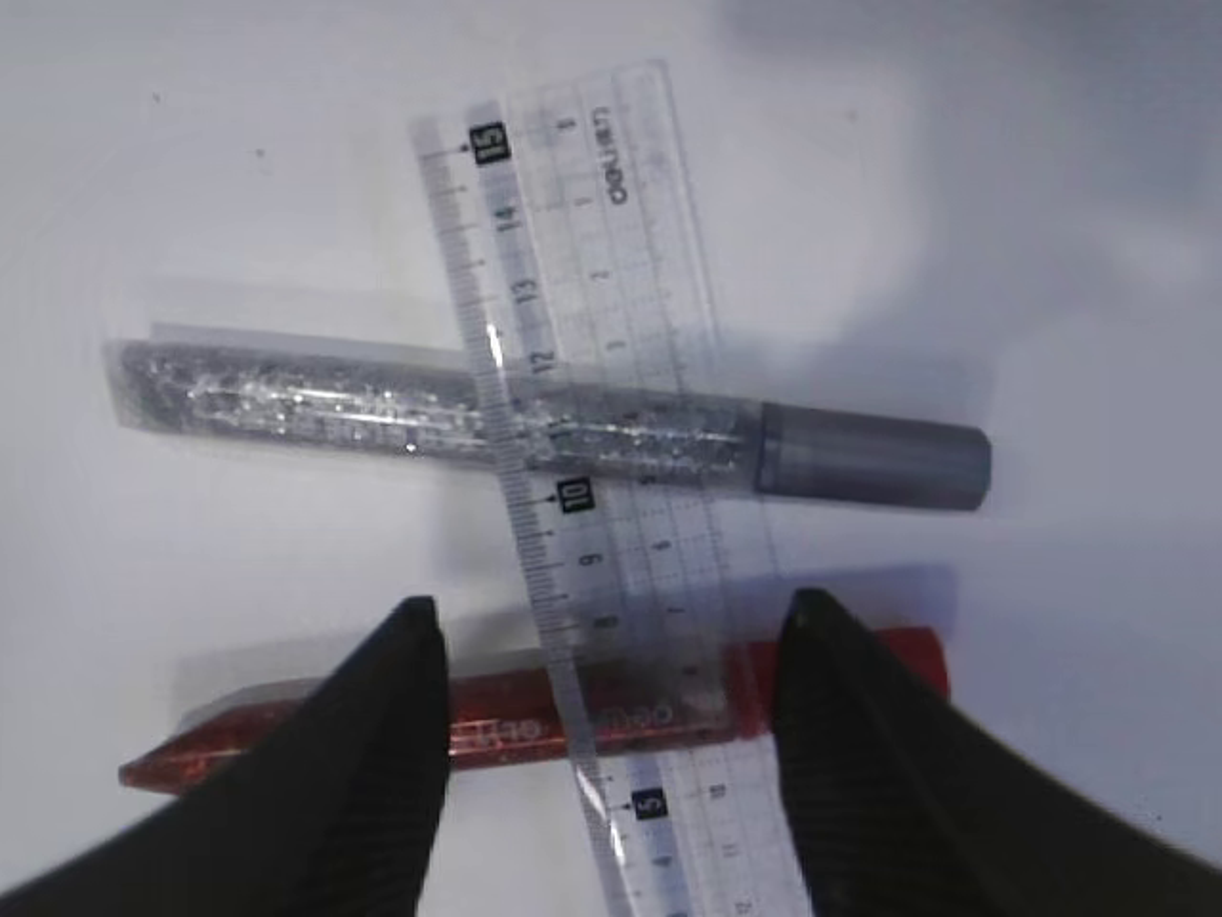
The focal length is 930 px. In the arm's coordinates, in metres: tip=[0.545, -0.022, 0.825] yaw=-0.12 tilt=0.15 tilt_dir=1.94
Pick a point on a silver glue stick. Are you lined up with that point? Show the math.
Silver glue stick: at (537, 423)
Where the gripper would land: (612, 550)
Gap right in the picture ≈ -0.010 m
Gap up in the picture ≈ 0.020 m
Picture right, in the arm's axes = (cos(yaw), sin(yaw)) = (cos(-0.12), sin(-0.12)) = (0.993, -0.120)
Picture up, in the arm's axes = (-sin(yaw), cos(yaw)) = (0.120, 0.993)
Move = gap right × picture right + gap up × picture up = -0.010 × (0.993, -0.120) + 0.020 × (0.120, 0.993) = (-0.008, 0.021) m
Goal = tip + move = (0.545, -0.022) + (-0.008, 0.021) = (0.537, -0.001) m
Distance to move = √((-0.008)² + 0.021²) = 0.022 m
Lined up (within 0.02 m)? 0.022 ≥ 0.02, so no
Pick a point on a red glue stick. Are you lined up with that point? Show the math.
Red glue stick: at (518, 717)
Where the gripper would land: (612, 550)
Gap right in the picture ≈ -0.014 m
Gap up in the picture ≈ -0.026 m
Picture right, in the arm's axes = (cos(yaw), sin(yaw)) = (cos(-0.12), sin(-0.12)) = (0.993, -0.120)
Picture up, in the arm's axes = (-sin(yaw), cos(yaw)) = (0.120, 0.993)
Move = gap right × picture right + gap up × picture up = -0.014 × (0.993, -0.120) + (-0.026) × (0.120, 0.993) = (-0.017, -0.024) m
Goal = tip + move = (0.545, -0.022) + (-0.017, -0.024) = (0.528, -0.046) m
Distance to move = √((-0.017)² + (-0.024)²) = 0.029 m
Lined up (within 0.02 m)? 0.029 ≥ 0.02, so no
